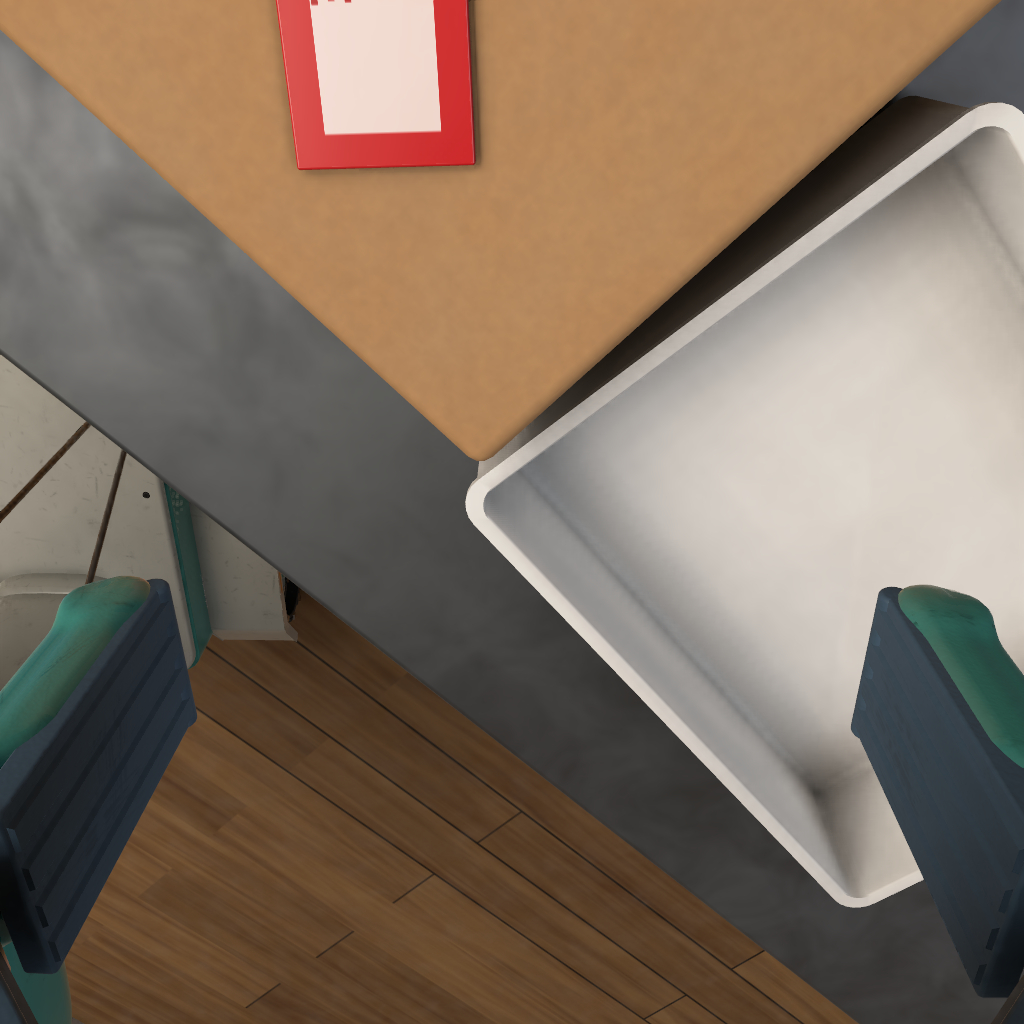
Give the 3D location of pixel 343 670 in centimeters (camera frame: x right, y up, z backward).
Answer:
(-26.4, -24.8, -148.3)

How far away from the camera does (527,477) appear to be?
0.51 meters

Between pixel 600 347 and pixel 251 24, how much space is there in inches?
6.17

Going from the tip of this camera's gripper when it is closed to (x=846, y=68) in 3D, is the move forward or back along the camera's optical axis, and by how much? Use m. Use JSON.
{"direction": "forward", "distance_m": 0.169}

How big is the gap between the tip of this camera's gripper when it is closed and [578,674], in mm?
455

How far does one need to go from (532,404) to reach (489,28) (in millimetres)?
128

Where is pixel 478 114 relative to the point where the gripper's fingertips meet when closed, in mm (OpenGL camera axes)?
(-12, 151, -177)

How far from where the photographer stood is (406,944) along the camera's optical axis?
178.4cm

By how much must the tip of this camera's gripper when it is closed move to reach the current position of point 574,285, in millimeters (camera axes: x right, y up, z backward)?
(21, 101, -203)

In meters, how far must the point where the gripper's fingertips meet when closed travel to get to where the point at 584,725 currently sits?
0.48

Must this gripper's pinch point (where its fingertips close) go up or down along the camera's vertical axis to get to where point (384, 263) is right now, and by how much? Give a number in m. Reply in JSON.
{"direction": "up", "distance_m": 0.108}

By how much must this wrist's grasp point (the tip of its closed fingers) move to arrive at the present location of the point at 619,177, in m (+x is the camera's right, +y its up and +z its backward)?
(0.035, 0.133, -0.186)

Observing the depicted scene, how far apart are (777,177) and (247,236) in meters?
0.18

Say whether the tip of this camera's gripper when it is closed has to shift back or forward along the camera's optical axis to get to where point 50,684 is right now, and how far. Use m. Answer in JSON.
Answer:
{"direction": "back", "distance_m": 0.026}

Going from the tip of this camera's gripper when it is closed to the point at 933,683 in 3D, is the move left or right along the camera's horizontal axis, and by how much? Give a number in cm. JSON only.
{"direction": "right", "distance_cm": 4.8}

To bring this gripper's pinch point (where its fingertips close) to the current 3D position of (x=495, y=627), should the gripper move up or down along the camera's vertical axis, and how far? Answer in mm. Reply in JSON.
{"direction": "down", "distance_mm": 49}

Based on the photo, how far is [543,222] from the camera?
328 millimetres

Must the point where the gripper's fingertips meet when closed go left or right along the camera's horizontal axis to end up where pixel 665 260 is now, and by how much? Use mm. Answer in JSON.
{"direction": "right", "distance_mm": 53}

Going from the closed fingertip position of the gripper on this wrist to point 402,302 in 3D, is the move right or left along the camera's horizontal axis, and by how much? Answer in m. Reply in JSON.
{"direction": "left", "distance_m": 0.041}

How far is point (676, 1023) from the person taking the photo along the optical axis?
6.165ft
